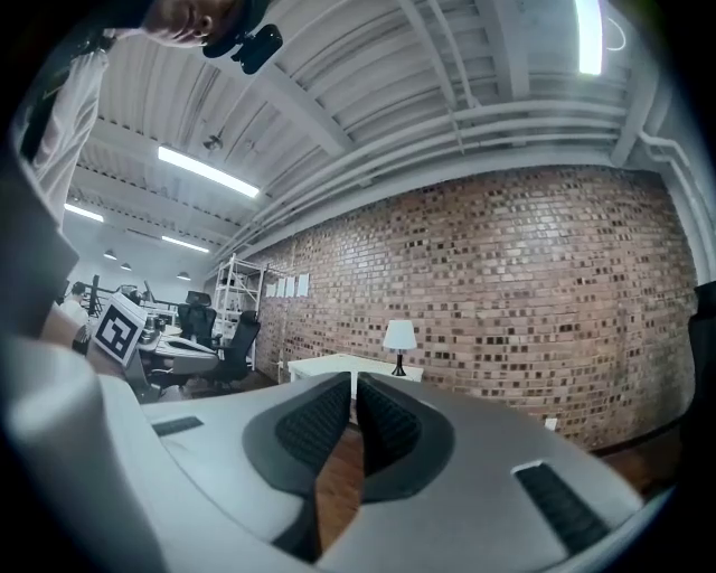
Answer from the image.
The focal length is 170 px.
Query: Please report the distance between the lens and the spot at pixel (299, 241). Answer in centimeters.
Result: Roughly 229.0 cm
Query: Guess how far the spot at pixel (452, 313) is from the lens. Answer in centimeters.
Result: Roughly 106.6 cm
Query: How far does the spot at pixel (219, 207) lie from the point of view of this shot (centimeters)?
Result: Roughly 244.2 cm
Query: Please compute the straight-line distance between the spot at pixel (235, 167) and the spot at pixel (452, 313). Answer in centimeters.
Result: Roughly 287.7 cm
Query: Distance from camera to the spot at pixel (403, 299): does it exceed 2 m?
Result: No
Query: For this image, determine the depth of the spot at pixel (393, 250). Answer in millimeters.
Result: Roughly 1427 mm
